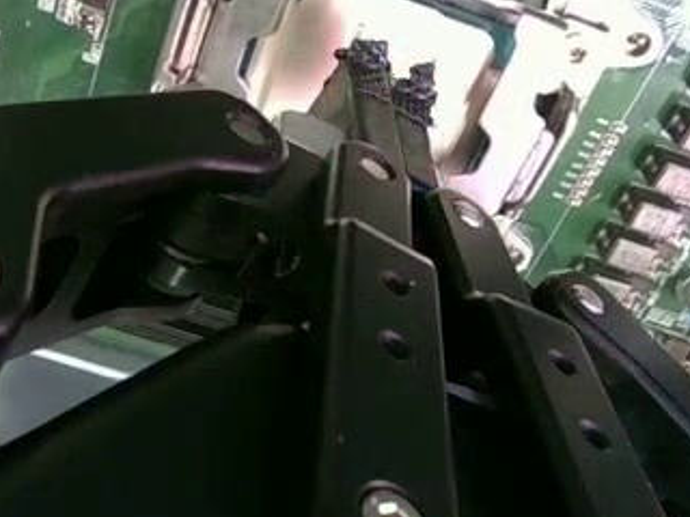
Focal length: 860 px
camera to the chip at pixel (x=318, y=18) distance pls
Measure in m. 0.160 m from the camera.
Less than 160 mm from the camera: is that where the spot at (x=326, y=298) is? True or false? True.
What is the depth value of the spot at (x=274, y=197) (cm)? The depth is 11.3 cm.
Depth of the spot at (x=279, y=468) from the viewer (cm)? 7.4 cm.
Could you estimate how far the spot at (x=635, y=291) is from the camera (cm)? Roughly 20.6 cm.
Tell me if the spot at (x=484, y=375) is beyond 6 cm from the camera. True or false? True.
